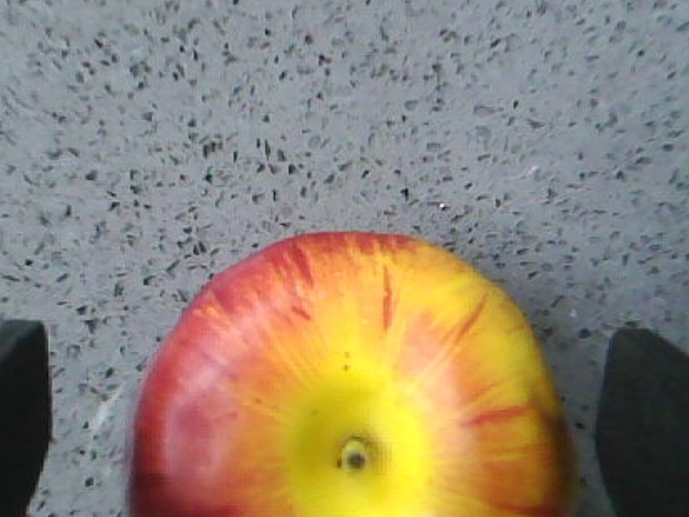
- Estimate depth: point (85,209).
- Around 0.181m.
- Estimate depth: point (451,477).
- Around 0.117m.
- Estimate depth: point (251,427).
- Around 0.117m.
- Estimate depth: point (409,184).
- Around 0.187m.
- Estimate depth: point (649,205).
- Around 0.191m.
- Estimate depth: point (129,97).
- Around 0.185m.
